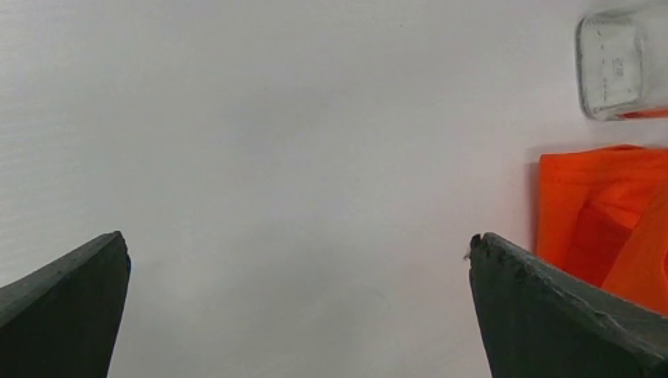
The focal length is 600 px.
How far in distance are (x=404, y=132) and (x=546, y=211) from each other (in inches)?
3.11

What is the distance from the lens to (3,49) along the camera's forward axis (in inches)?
6.91

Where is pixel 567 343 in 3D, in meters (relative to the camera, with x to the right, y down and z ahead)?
(0.037, 0.024, 0.097)

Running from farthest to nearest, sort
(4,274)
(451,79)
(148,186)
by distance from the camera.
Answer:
(451,79) > (148,186) > (4,274)

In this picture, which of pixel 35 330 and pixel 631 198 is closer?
pixel 35 330

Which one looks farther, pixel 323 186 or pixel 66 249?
pixel 323 186

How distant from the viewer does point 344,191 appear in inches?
9.32

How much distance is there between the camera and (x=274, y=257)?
22.3cm

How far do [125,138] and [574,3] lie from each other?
0.226 meters

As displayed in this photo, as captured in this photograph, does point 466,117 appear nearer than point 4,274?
No

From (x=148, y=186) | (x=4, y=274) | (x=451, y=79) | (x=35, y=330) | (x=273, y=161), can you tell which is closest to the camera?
(x=35, y=330)

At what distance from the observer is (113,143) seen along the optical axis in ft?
0.632

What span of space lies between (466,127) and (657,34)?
5.12 inches

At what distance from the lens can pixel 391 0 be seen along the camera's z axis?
24.5 cm

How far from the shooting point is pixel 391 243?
0.249 m

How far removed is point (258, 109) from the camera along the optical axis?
0.713ft

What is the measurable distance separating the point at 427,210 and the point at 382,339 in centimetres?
5.7

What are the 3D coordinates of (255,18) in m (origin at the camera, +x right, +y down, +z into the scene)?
(-0.029, -0.062, 0.216)

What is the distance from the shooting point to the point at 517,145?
282mm

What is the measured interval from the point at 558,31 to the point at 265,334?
7.86 inches

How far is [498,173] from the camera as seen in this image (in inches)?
10.90

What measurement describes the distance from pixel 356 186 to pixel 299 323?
0.057 meters

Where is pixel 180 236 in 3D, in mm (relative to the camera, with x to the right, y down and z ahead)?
(-53, 16, 205)
